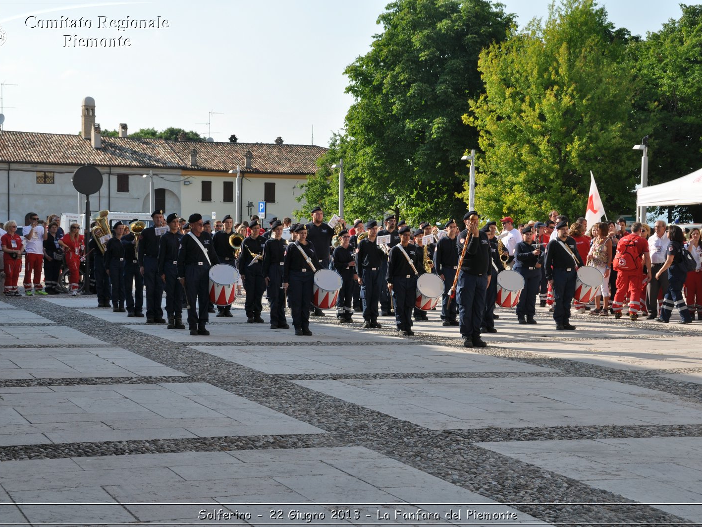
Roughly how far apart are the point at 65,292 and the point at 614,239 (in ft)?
45.4

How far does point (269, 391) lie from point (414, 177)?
35104 mm

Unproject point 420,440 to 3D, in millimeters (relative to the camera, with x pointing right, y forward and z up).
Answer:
(519, 6809, -1317)

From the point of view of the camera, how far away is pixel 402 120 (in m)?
42.6

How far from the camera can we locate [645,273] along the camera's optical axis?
18.3m

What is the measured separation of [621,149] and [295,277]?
26549 millimetres

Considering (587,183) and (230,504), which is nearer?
(230,504)

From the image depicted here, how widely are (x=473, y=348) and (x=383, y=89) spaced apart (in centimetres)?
3093

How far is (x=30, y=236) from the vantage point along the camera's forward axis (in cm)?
2300

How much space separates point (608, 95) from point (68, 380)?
1234 inches

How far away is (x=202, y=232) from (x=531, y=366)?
24.1 ft

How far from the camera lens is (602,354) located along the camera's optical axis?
40.7ft

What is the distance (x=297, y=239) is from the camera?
47.7 ft

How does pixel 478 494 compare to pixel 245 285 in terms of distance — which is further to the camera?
pixel 245 285

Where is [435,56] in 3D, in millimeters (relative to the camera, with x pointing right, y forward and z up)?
(3852, 41690, 9414)

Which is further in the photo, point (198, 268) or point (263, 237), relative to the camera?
point (263, 237)

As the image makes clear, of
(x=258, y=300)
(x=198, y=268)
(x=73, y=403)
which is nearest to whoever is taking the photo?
(x=73, y=403)

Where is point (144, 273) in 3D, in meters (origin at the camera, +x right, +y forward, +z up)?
(-3.63, 16.17, -0.17)

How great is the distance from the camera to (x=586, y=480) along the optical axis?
5.74 meters

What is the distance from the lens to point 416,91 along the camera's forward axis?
4113cm

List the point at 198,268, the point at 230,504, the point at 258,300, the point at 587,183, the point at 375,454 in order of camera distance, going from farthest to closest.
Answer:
the point at 587,183 > the point at 258,300 > the point at 198,268 > the point at 375,454 > the point at 230,504

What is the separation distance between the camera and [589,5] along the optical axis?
39670 mm

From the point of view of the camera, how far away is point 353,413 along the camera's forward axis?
25.7ft
